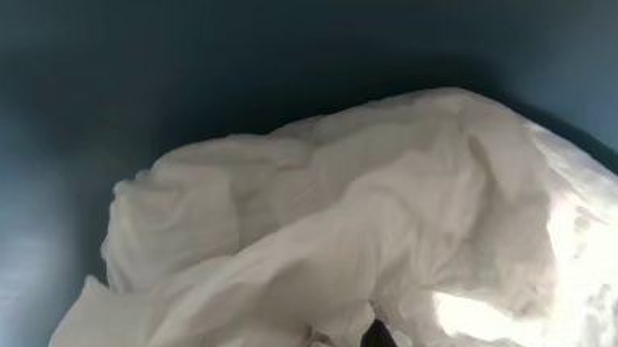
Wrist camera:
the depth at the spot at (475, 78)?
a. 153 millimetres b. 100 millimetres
b
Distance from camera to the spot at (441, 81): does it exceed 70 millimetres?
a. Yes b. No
a
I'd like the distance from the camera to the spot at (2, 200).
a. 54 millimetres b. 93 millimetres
b
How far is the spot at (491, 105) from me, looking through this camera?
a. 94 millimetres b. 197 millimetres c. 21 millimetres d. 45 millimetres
a
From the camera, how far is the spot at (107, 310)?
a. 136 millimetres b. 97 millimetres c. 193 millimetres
b
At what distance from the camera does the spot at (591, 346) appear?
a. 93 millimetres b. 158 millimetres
a
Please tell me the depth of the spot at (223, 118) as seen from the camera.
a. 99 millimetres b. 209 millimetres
a
